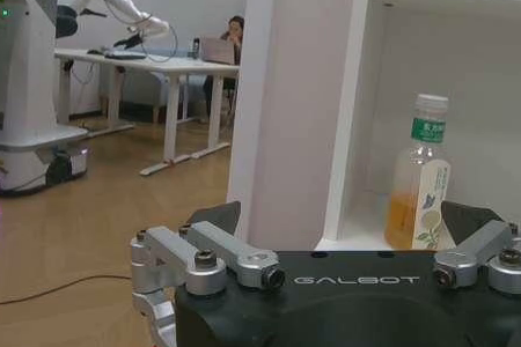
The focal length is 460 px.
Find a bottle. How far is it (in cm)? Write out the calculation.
Position in the image: (416, 227)
Endpoints: (395, 173), (450, 171)
Apparent size = √((450 − 395)² + (173 − 171)²) = 55 px
Real size ≈ 6.8 cm
Distance from the camera = focal length × real size / apparent size = 460 × 6.8 / 55 = 56.9 cm
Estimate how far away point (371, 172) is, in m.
0.819
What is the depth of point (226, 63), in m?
4.365
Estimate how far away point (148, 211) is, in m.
2.469
